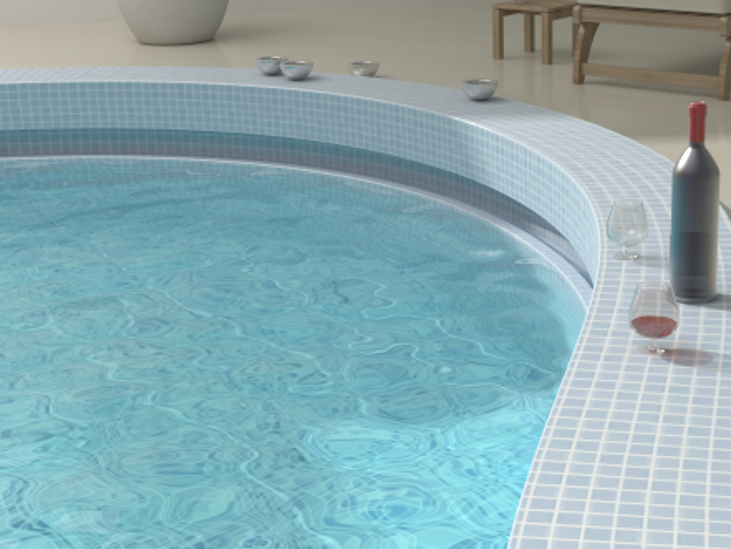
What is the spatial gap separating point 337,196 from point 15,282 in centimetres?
137

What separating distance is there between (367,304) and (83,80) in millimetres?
2420

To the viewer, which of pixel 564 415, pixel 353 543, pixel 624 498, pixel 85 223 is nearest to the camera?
pixel 624 498

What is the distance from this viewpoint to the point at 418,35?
769cm

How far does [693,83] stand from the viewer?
5832 millimetres

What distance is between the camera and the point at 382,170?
5813mm

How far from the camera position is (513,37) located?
7528mm

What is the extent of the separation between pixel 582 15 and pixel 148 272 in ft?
7.80

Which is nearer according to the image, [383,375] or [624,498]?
[624,498]

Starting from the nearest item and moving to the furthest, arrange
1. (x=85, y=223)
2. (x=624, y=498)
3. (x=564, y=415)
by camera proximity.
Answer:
(x=624, y=498) < (x=564, y=415) < (x=85, y=223)

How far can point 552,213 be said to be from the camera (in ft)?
15.0

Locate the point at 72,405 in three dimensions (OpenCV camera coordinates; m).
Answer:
(-0.73, 0.32, 3.67)

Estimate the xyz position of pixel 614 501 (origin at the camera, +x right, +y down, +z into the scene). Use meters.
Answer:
(0.39, 0.36, 2.31)

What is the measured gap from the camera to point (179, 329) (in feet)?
13.7

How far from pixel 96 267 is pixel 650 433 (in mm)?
2636

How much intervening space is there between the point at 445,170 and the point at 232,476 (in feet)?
8.18

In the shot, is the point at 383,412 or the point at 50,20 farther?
the point at 50,20

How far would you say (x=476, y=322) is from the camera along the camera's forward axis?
4.14 metres

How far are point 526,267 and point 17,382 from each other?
1.63 metres

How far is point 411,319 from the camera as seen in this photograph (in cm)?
419

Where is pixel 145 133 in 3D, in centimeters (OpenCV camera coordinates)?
(-95, -61, 635)

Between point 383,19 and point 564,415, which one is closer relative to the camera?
point 564,415

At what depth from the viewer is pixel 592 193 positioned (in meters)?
4.14
